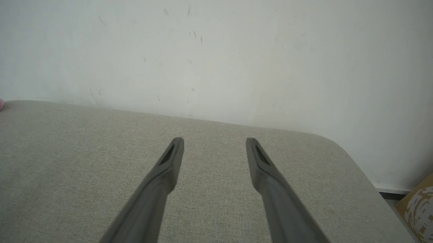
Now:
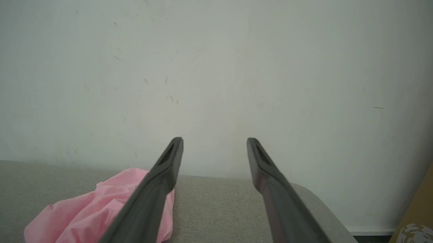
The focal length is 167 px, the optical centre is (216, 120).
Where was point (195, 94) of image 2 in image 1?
[222, 31]
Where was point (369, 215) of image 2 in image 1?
[389, 173]
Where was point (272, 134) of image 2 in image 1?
[305, 82]
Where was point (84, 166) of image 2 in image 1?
[109, 107]
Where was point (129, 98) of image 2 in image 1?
[147, 34]
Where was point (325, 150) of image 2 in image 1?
[362, 104]
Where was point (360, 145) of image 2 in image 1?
[403, 102]
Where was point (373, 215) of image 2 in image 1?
[394, 174]
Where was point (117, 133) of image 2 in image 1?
[138, 75]
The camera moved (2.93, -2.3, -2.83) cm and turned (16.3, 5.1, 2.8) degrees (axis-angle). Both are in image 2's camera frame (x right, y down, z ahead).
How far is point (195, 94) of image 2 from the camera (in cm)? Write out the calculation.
In image 1: (222, 31)
Lens distortion: small
With the camera's turn undone = (222, 31) rotated by (-16.3, -5.1, -2.8) degrees = (204, 85)
Parallax in x = 204 - 195 = 9 px, too small to triangulate
Estimated depth ≈ 50.5 cm
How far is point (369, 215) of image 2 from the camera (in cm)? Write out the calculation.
In image 1: (389, 173)
Lens distortion: too large to triangulate
Estimated depth ≈ 61.2 cm
